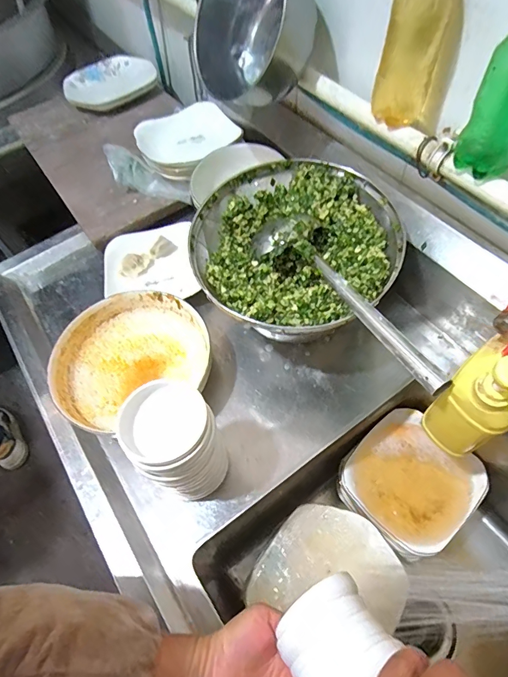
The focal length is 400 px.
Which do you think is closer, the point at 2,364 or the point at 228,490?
the point at 228,490

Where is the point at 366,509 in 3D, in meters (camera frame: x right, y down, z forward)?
(0.173, 0.264, 0.600)

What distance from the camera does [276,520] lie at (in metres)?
0.661

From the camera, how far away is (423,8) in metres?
0.398

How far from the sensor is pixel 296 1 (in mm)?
478

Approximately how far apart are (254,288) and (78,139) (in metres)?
0.694

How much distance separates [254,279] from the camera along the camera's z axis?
0.529 meters

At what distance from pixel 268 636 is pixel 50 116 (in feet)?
3.730

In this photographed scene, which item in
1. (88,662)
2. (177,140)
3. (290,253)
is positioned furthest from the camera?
(177,140)

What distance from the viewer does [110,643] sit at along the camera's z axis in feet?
0.987

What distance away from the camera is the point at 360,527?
598 mm

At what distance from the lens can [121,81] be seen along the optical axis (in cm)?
105.7

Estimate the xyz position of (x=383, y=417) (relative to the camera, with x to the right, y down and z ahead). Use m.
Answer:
(0.217, 0.132, 0.652)

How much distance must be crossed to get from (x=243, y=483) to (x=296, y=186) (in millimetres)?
426

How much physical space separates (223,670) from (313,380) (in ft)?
1.156

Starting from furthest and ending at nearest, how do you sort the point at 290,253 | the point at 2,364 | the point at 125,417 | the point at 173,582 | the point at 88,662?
the point at 2,364 → the point at 290,253 → the point at 173,582 → the point at 125,417 → the point at 88,662

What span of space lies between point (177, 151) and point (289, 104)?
246 mm

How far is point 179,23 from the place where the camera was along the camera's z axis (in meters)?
0.946

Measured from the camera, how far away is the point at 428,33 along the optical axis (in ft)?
1.353

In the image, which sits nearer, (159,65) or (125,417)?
(125,417)

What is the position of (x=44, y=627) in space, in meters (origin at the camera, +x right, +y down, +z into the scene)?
(-0.153, 0.211, 0.288)

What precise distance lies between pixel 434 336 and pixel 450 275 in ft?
0.353

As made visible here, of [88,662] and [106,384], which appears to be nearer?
[88,662]
